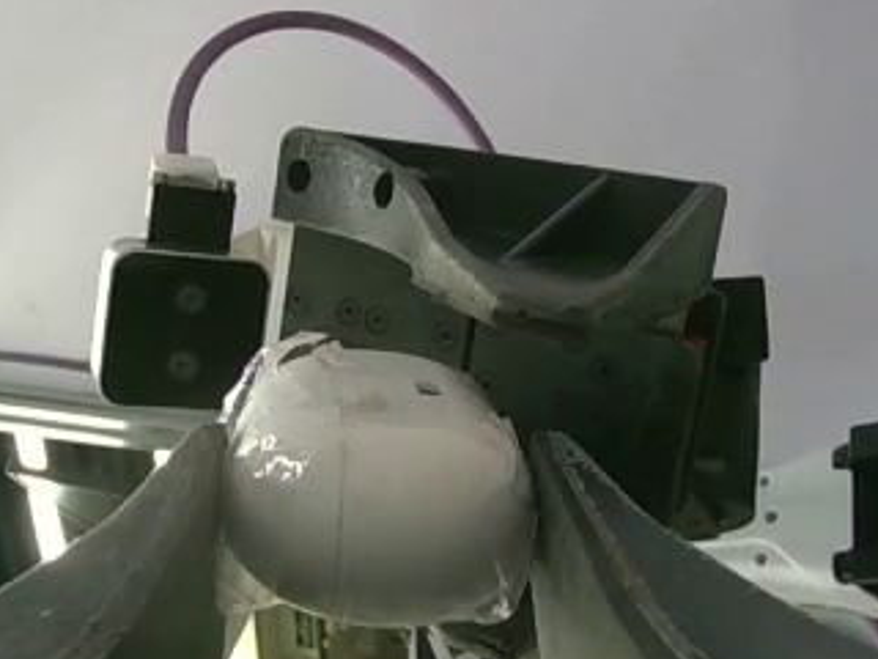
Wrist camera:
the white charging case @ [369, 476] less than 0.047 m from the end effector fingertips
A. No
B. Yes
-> B.
